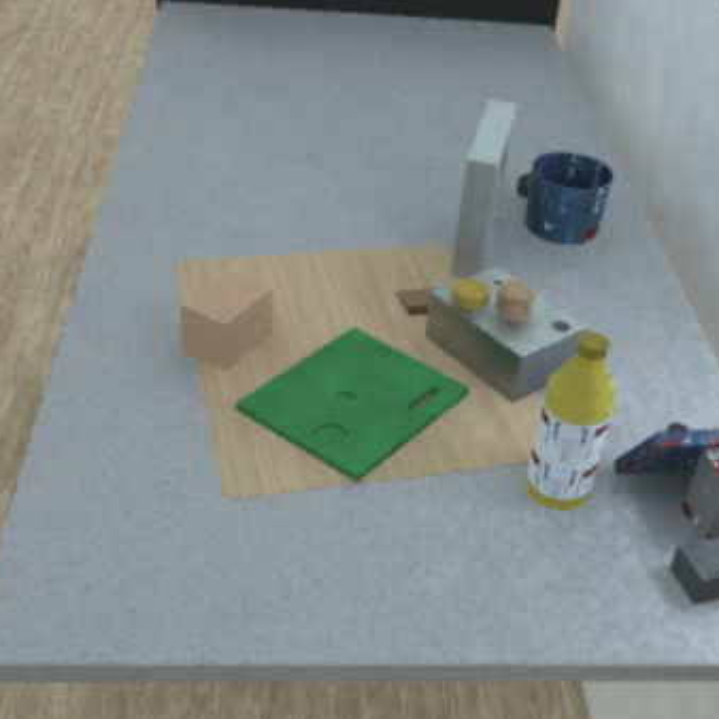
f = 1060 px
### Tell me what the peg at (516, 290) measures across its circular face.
around 4.4 cm

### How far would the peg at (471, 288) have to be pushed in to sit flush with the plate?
around 1.5 cm

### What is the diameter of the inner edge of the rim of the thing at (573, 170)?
around 11.5 cm

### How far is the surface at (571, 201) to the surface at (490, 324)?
around 34.9 cm

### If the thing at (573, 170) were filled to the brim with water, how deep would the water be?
around 8.7 cm

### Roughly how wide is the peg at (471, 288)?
around 4.6 cm

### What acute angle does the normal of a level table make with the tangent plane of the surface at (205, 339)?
around 0°

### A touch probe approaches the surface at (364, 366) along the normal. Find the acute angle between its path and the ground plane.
around 90°

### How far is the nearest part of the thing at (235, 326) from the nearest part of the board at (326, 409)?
around 5.7 cm

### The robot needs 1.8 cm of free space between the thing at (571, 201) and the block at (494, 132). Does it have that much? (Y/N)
Y

